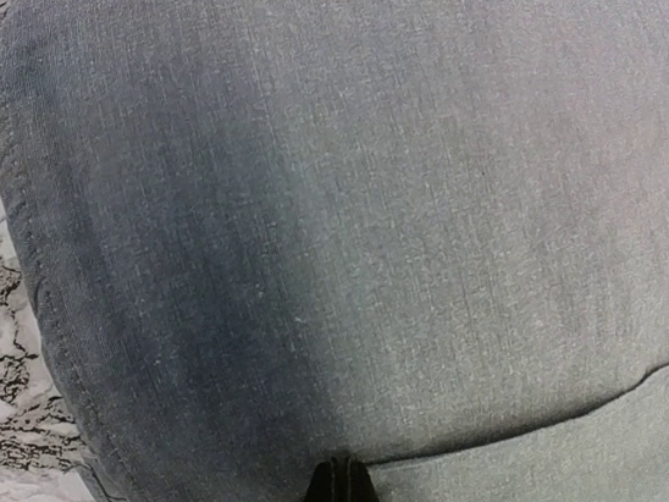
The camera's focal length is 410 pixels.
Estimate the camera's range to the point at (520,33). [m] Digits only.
0.100

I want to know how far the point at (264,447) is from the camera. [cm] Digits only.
9.2

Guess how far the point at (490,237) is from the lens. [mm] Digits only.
99

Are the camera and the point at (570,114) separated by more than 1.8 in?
yes

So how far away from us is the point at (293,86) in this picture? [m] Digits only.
0.090

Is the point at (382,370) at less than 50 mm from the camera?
no

